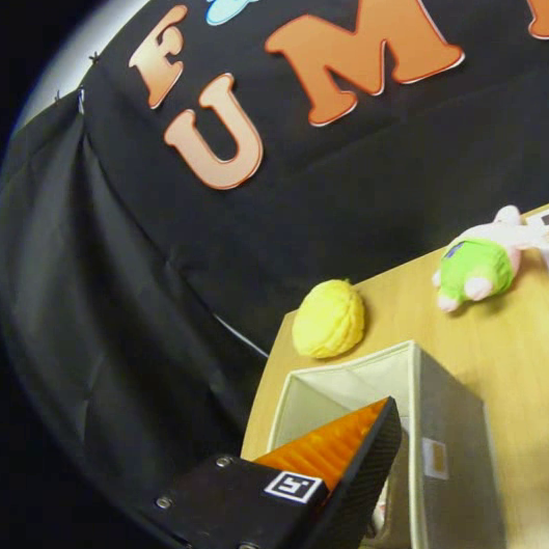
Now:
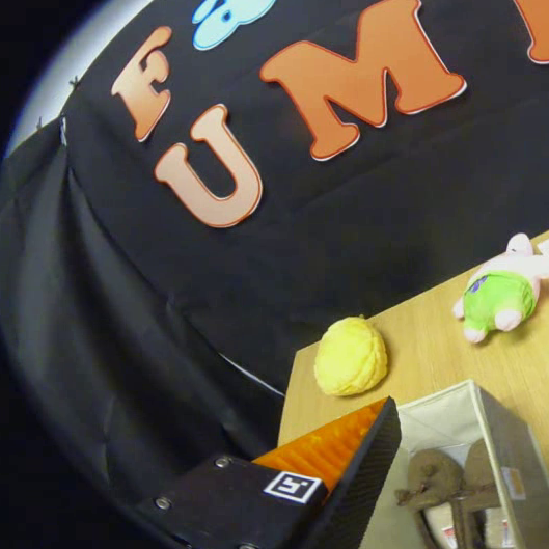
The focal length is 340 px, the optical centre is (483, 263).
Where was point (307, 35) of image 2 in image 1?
[311, 10]
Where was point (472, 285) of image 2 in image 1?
[448, 252]
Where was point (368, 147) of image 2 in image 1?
[365, 115]
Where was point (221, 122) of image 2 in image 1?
[227, 90]
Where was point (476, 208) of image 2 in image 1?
[470, 179]
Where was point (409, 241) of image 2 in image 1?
[401, 210]
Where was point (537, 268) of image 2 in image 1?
[515, 237]
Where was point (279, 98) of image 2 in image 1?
[282, 67]
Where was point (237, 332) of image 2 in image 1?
[231, 295]
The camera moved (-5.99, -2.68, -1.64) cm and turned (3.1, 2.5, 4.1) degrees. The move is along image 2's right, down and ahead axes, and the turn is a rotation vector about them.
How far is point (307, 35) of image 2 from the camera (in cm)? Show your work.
Match in image 1: (311, 10)
Lens distortion: too large to triangulate
Depth by eye ≈ 47.2 cm
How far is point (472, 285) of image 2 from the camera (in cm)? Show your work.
Match in image 1: (448, 252)
Lens distortion: small
Without the rotation = (448, 252) rotated by (-3.1, -2.5, -4.1) degrees = (433, 273)
Disparity in x = 433 - 472 = -39 px
Pixels from centre = 433 - 483 = -50 px
Depth = (focal length · move right - pixels from centre · move ahead) / disparity = (340 · (-5.99) - (-50) · (-1.64)) / (-39) = (-2036.6 - 82) / (-39) = -2118.6 / (-39) = 54.3 cm
